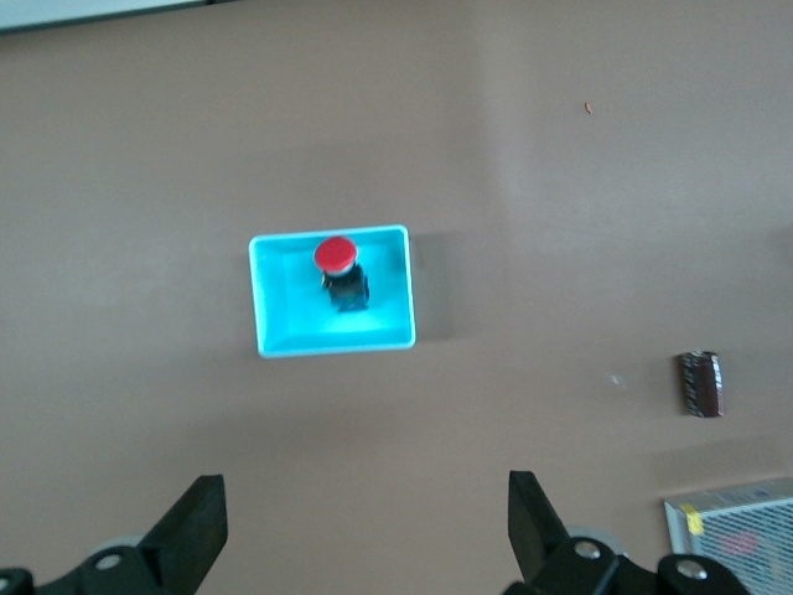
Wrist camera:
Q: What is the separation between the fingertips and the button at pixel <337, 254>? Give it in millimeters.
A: Around 279 mm, I'd say.
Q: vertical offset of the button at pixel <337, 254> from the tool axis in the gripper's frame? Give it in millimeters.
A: It's 82 mm up in the gripper's frame.
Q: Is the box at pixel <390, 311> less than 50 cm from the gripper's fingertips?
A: yep
